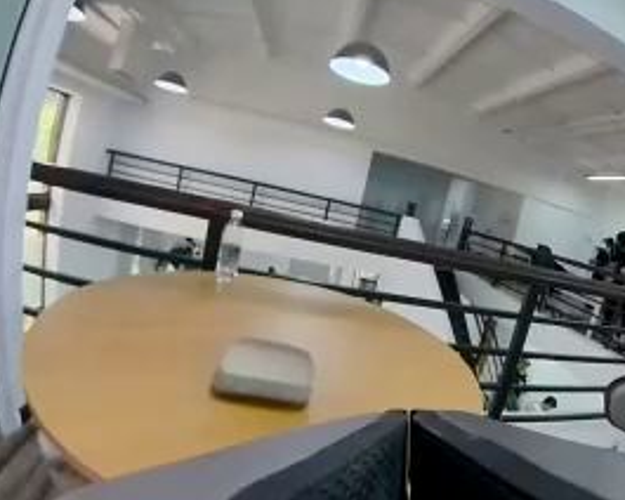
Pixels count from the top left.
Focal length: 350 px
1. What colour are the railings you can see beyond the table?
Black or dark brown
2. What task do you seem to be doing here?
Possibly picking something up from the table
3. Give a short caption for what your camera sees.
A round table beside a railing in a bright, open building
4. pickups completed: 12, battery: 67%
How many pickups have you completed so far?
I have completed 12 pickups so far.
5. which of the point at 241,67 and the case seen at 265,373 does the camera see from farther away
point at 241,67
